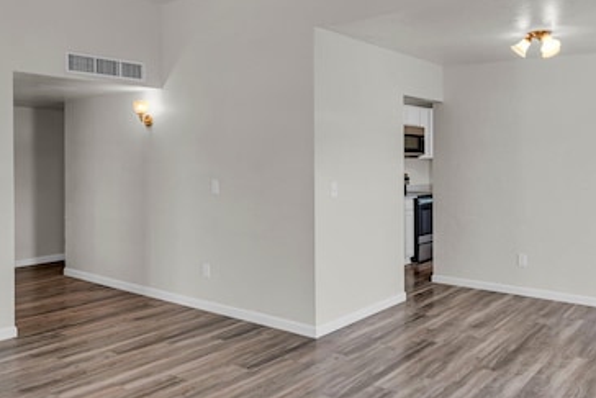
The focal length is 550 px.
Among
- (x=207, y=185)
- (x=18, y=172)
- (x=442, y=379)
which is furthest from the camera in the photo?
(x=18, y=172)

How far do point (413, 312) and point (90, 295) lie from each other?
329 cm

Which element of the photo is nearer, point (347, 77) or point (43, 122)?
point (347, 77)

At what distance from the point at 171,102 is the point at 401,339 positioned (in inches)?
121

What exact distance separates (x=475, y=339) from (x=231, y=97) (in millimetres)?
2873

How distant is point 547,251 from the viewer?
218 inches

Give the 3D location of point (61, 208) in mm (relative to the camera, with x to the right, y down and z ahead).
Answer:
(-3334, 124, 7896)

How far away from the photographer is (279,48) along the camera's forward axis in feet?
14.8

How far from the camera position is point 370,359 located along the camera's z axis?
4.00 metres

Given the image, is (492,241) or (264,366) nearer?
(264,366)

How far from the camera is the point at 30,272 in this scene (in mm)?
7084

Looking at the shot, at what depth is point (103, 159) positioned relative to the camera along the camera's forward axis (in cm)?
615

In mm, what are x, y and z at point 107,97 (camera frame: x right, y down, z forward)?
(-2096, -1124, 6052)

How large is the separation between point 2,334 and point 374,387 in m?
2.96

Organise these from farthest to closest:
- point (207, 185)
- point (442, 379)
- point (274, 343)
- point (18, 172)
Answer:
point (18, 172), point (207, 185), point (274, 343), point (442, 379)

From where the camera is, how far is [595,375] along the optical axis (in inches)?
145

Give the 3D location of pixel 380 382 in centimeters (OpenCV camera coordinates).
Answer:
(53, 117, 361)

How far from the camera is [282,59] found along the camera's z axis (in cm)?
448

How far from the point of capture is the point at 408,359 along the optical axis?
157 inches

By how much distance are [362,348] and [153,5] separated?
3788 millimetres

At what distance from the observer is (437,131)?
20.3 feet

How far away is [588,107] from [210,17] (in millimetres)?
3699

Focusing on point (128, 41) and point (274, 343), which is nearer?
point (274, 343)
